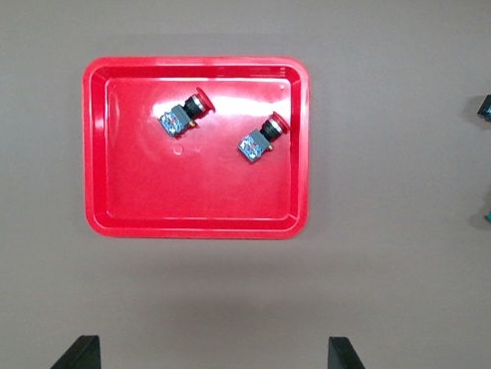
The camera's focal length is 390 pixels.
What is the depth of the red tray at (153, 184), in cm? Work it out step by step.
Physical span ≈ 32.8 cm
Edges: (84, 148), (308, 148)
Span in the image = 308 - 84 = 224 px
Distance = focal length · physical span / span in the image = 390 · 32.8 / 224 = 57.1 cm
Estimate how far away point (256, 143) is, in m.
0.559
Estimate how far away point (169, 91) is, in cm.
58.4
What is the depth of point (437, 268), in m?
0.601
